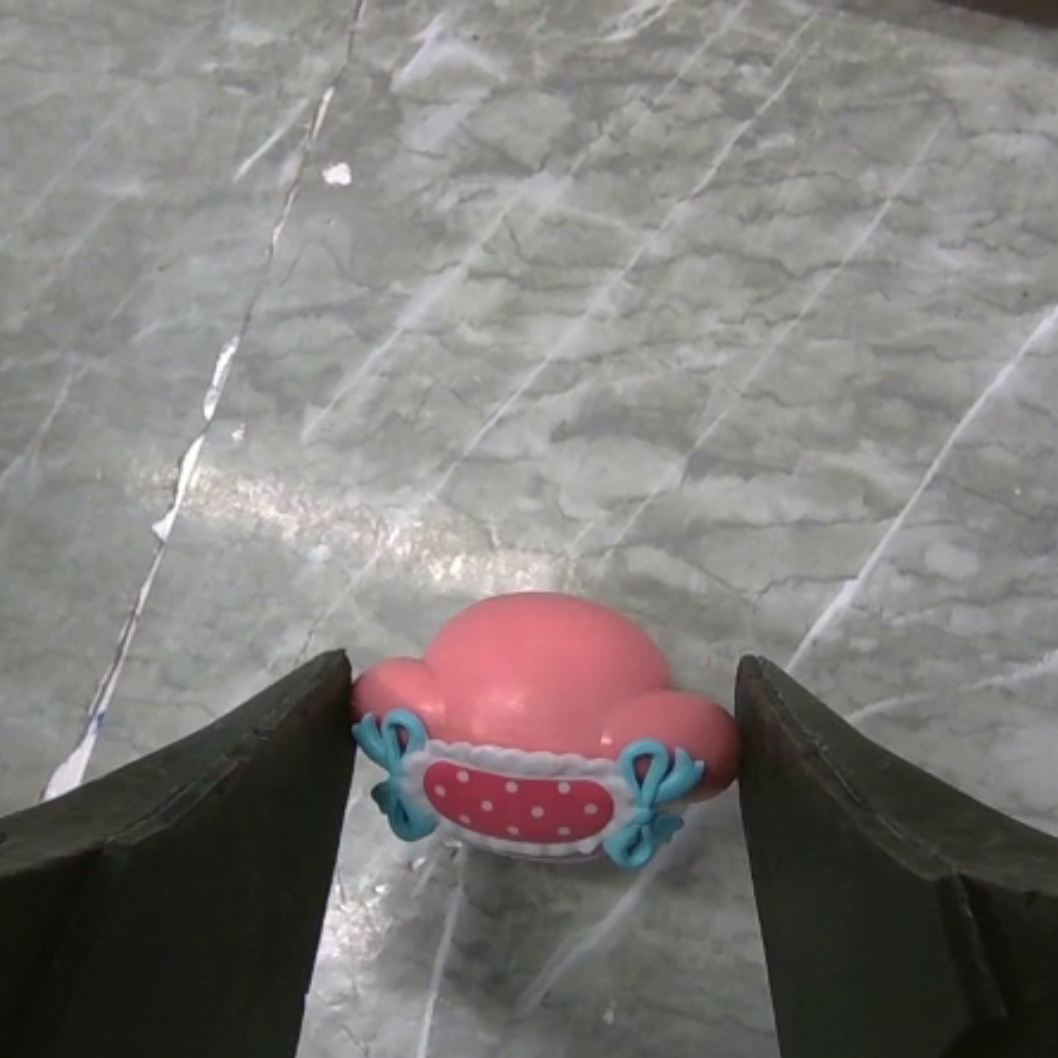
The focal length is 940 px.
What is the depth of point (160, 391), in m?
0.197
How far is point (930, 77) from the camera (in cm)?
19.7
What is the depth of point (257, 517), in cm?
19.0
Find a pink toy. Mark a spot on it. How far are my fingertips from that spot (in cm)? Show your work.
Where the fingertips would meet: pixel (543, 681), depth ≈ 14.9 cm
Pink toy: pixel (540, 738), depth ≈ 12.3 cm
Forward = object depth − fingertip depth = 12.3 − 14.9 = -2.6 cm
Right of the fingertips ≈ 0.1 cm
Down from the fingertips ≈ 0.4 cm
Total distance = √(forward² + right² + down²) = √((-2.6)² + 0.1² + 0.4²) = 2.6 cm
